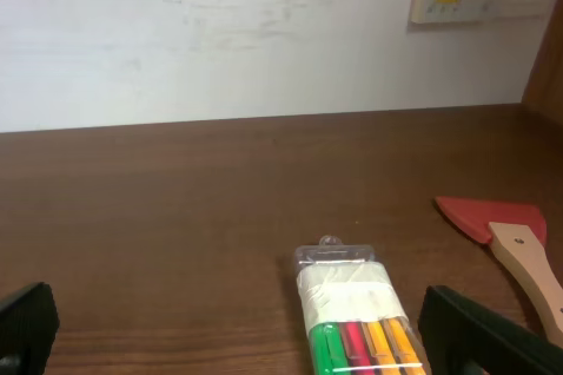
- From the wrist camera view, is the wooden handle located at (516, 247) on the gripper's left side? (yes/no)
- no
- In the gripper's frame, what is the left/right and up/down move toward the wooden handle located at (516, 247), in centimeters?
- To center the wooden handle located at (516, 247) on the tool axis, the gripper moves 24.3 centimeters to the right and 13.2 centimeters down.
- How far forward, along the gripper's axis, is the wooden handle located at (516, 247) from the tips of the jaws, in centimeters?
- The wooden handle located at (516, 247) is 19.8 centimeters ahead.
